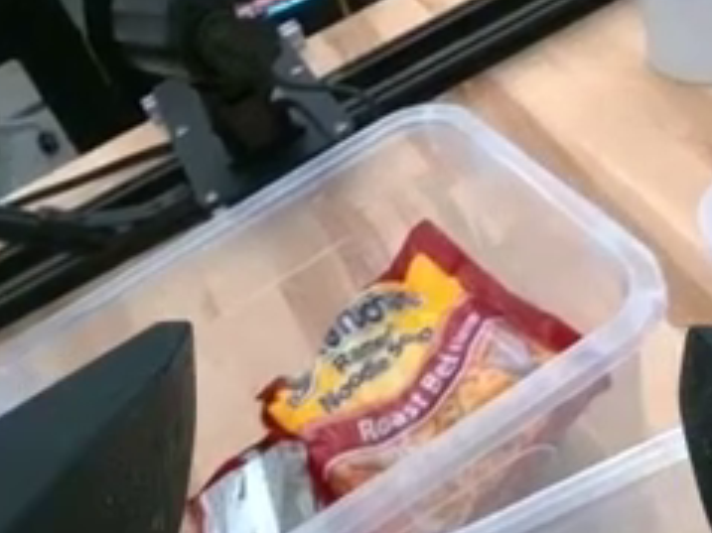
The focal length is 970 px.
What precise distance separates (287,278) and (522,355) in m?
0.243

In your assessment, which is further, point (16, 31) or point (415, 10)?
point (16, 31)

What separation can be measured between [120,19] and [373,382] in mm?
349

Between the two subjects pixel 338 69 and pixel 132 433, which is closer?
pixel 132 433

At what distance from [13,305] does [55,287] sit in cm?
3.4

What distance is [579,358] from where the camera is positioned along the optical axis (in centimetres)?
33.6

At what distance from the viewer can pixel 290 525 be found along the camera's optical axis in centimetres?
44.7

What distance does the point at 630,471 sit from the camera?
1.015ft

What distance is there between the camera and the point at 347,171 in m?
0.548

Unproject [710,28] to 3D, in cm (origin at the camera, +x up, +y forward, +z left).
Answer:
(15.7, 62.3, -23.3)

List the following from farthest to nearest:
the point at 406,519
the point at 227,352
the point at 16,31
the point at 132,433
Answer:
the point at 16,31 > the point at 227,352 > the point at 406,519 > the point at 132,433

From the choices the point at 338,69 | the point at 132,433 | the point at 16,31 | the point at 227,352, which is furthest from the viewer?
the point at 16,31

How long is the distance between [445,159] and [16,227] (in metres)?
0.352

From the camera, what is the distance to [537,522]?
307 millimetres

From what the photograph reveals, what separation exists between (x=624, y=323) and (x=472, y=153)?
147mm

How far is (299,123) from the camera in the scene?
2.388ft

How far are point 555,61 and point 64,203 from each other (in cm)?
42.3

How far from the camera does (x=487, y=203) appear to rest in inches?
19.10

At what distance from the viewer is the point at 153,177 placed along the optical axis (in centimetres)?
77.7

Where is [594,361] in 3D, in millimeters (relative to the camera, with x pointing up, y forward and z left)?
(-32, 333, -81)

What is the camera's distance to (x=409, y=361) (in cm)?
43.7

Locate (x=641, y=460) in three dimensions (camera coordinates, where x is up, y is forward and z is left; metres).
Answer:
(-0.061, 0.310, -0.091)
